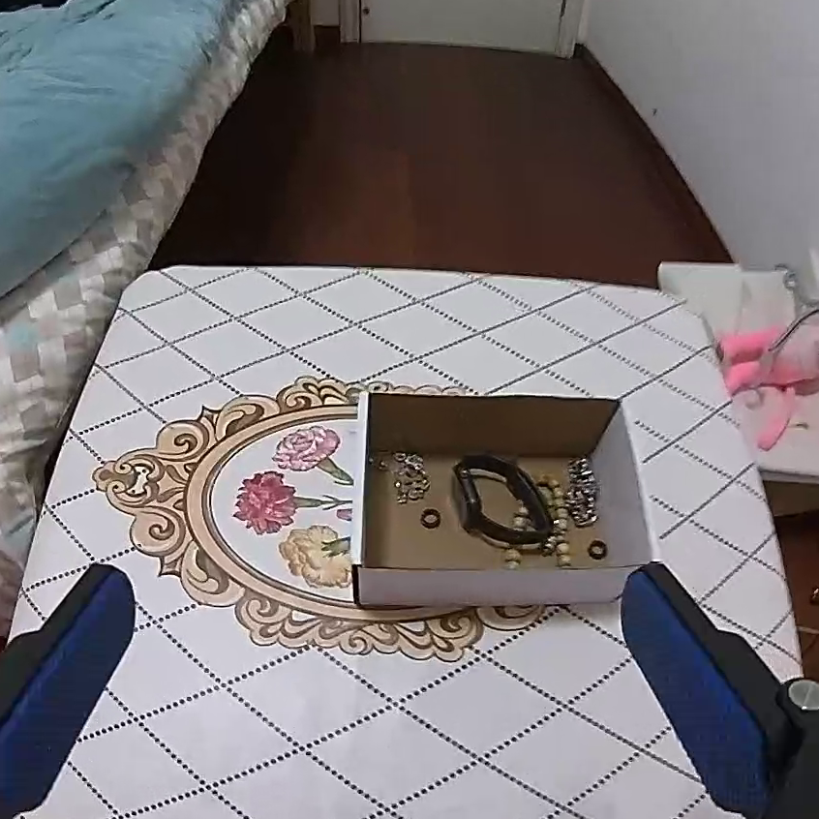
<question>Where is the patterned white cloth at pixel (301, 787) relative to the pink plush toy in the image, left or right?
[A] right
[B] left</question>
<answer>[B] left</answer>
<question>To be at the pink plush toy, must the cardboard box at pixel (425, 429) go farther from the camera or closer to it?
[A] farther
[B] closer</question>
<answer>[A] farther</answer>
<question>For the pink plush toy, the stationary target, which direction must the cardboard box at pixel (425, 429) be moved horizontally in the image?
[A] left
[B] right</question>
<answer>[B] right</answer>
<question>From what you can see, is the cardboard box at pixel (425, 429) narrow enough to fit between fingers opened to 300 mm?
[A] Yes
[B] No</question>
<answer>[A] Yes</answer>
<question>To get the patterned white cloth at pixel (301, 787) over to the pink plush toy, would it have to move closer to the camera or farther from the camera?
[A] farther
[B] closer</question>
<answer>[A] farther</answer>
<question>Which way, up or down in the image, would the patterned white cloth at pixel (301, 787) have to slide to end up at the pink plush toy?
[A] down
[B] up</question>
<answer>[B] up</answer>
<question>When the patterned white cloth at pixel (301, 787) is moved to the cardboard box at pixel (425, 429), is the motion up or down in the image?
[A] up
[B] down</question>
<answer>[A] up</answer>
